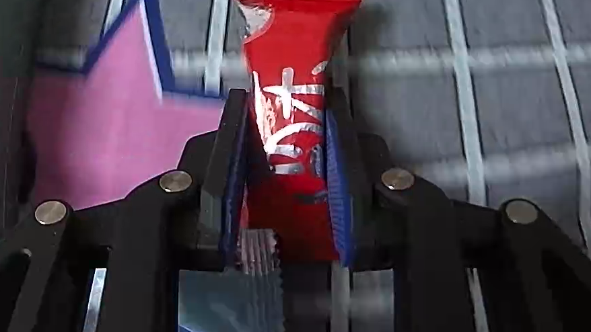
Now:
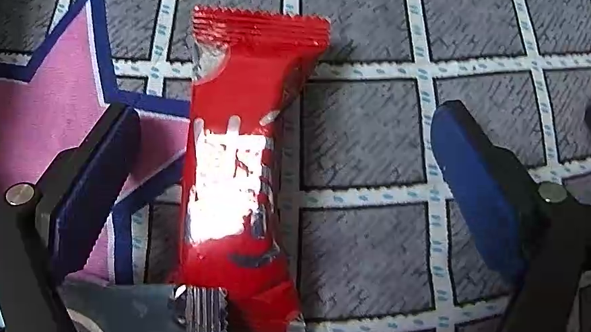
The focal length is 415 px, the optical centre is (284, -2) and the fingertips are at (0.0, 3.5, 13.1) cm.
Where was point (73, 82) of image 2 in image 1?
[130, 76]
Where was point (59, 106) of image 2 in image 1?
[118, 99]
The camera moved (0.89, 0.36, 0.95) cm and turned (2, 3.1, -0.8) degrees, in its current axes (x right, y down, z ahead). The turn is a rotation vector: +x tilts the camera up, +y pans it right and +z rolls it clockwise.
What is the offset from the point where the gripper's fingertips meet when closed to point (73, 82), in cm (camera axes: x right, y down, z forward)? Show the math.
Match in image 1: (130, 76)
Lens distortion: too large to triangulate
Depth ≈ 12.3 cm
Right of the camera ≈ -7.0 cm
Down from the camera ≈ 2.8 cm
From the fingertips = (right, down, depth) - fingertips = (-7.0, 2.8, 12.3) - (0.0, 3.5, 13.1) = (-7.0, -0.7, -0.8) cm
Between the fingers? no
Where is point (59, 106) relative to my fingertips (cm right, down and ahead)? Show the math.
Match in image 1: (118, 99)
Lens distortion: too large to triangulate
Depth ≈ 11.8 cm
Right of the camera ≈ -7.3 cm
Down from the camera ≈ 3.5 cm
From the fingertips = (right, down, depth) - fingertips = (-7.3, 3.5, 11.8) - (0.0, 3.5, 13.1) = (-7.3, 0.0, -1.3) cm
Between the fingers? no
